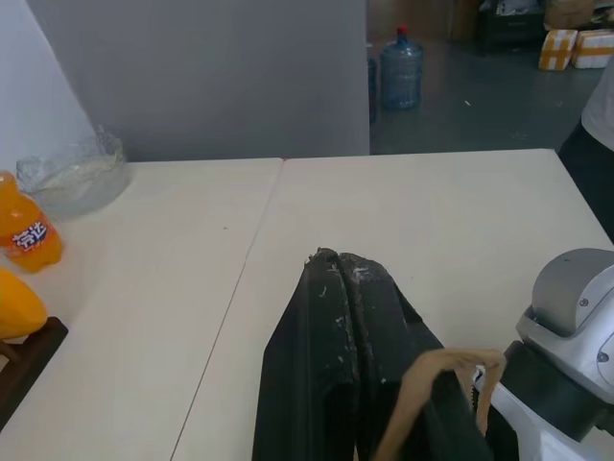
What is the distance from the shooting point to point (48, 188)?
0.521 metres

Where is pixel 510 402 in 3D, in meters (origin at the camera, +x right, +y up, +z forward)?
(0.103, -0.087, 0.189)

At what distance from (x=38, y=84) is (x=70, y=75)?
0.203 ft

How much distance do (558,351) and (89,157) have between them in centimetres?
71.9

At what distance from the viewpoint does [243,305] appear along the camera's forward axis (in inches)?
15.52

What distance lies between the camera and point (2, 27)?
0.561 meters

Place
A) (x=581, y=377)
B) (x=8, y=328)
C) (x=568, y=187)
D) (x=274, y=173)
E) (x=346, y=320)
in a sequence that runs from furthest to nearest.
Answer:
(x=274, y=173)
(x=568, y=187)
(x=8, y=328)
(x=581, y=377)
(x=346, y=320)

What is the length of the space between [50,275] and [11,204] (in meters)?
0.099

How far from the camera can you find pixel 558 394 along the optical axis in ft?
0.606

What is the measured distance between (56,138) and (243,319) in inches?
20.98

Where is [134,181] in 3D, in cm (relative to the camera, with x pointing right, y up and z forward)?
(-29.0, 8.6, 62.8)

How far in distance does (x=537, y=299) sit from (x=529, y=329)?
0.058 ft

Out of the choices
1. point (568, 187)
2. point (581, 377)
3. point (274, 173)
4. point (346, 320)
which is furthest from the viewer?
point (274, 173)

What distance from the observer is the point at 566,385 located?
185mm

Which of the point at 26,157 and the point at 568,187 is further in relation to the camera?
the point at 26,157

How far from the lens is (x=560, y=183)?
0.469 metres

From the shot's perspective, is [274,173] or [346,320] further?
[274,173]

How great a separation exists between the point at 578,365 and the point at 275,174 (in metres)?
0.465

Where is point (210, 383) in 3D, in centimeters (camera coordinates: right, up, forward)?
(-8.6, -13.4, 33.2)

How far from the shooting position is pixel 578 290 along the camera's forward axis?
0.594 ft

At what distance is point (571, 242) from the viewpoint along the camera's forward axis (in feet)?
1.285

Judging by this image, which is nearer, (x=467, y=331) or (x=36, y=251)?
(x=467, y=331)

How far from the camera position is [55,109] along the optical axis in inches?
25.68
